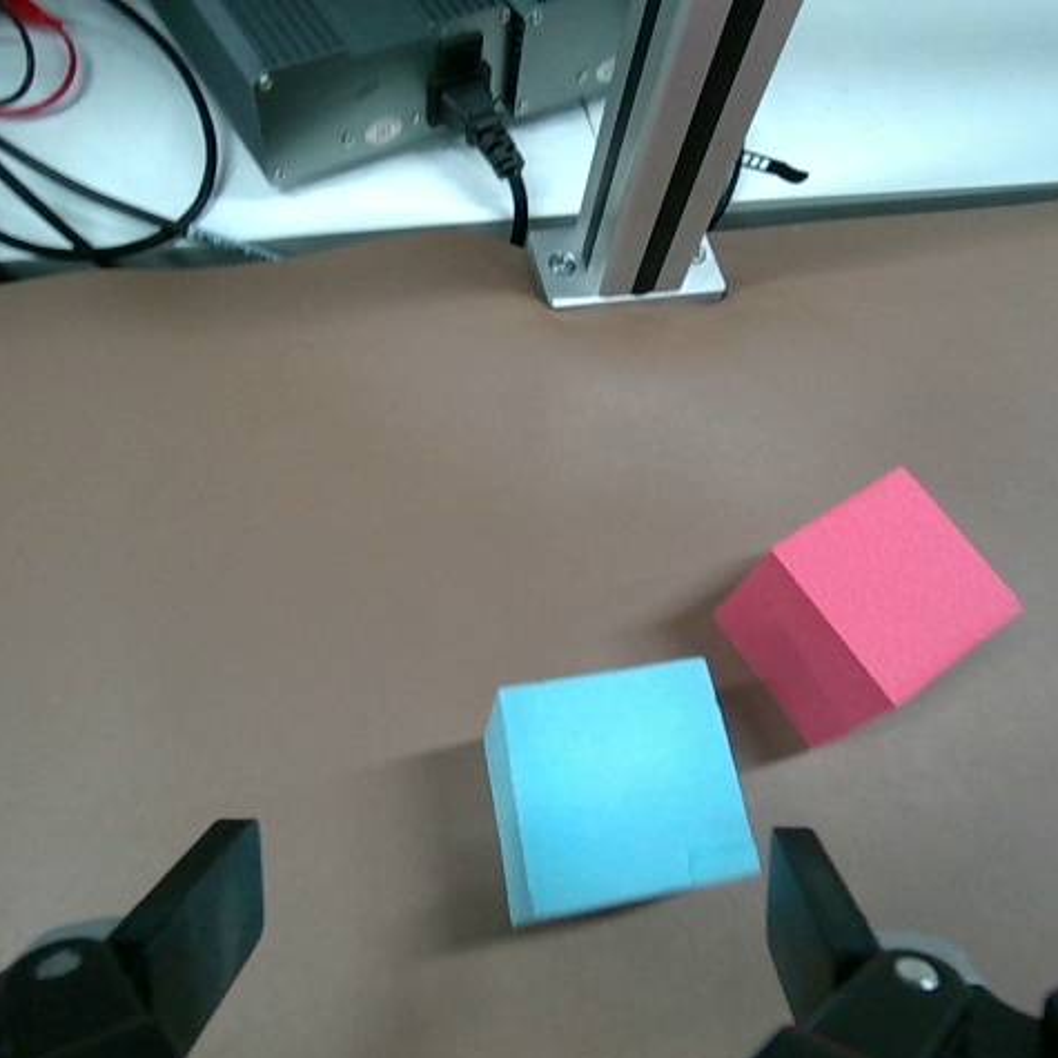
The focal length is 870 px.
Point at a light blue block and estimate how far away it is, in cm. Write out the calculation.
Location: (620, 807)
Opposite edges: (592, 676), (637, 901)
Size in the image = √((637 - 592)² + (901 - 676)²) = 229 px
Physical size ≈ 5.9 cm
Depth = focal length · physical size / size in the image = 870 · 5.9 / 229 = 22.4 cm
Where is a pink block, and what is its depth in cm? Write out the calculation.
Location: (878, 595)
Opposite edges: (764, 680), (962, 532)
Size in the image = √((962 - 764)² + (680 - 532)²) = 247 px
Physical size ≈ 8.2 cm
Depth = focal length · physical size / size in the image = 870 · 8.2 / 247 = 28.9 cm
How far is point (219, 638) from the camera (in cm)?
28.5
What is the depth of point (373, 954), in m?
0.25
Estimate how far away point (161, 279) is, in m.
0.34
